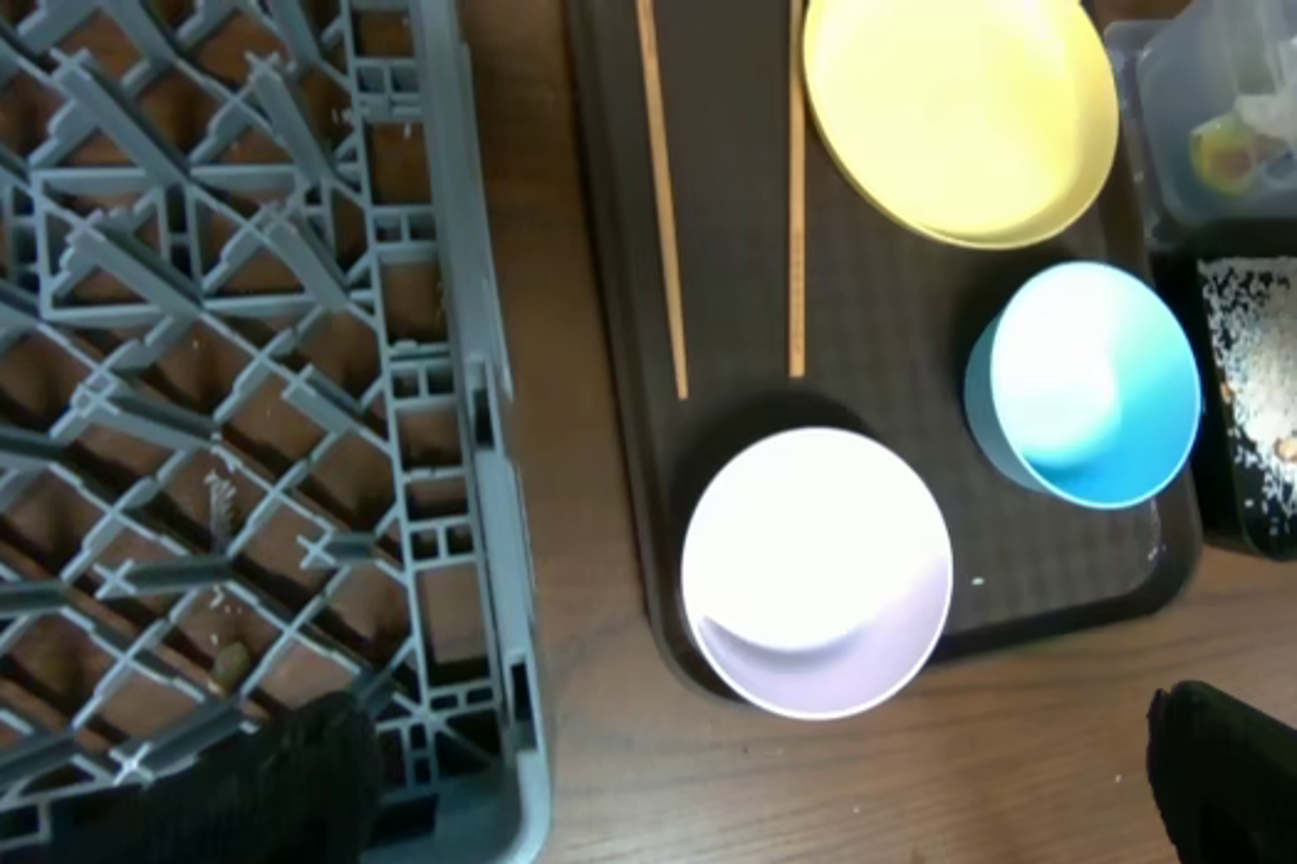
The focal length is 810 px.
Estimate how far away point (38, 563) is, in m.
0.30
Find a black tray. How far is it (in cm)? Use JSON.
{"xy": [1063, 568], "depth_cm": 41.7}
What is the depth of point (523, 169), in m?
0.37
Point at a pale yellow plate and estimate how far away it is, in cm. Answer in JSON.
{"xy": [959, 85], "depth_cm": 43.5}
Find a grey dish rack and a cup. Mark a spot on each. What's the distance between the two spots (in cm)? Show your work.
Grey dish rack: at (243, 523), depth ≈ 31.8 cm
Cup: at (1080, 392), depth ≈ 43.0 cm
Gap in the image plane ≈ 38.3 cm
Depth gap = 43.0 − 31.8 = 11.2 cm
Distance = √(gap in the image plane² + depth gap²) = √(38.3² + 11.2²) = 39.9 cm
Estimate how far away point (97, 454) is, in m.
0.31
